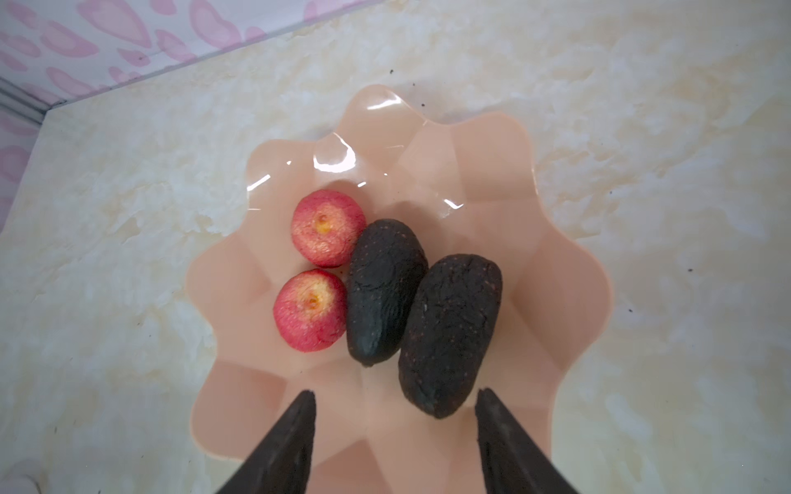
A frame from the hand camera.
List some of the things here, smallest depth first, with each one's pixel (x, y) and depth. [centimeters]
1. dark green avocado: [453, 313], 14.7 cm
2. dark green avocado: [389, 263], 17.3 cm
3. red apple: [310, 310], 17.7 cm
4. red apple: [327, 226], 18.6 cm
5. pink scalloped bowl: [469, 186], 19.0 cm

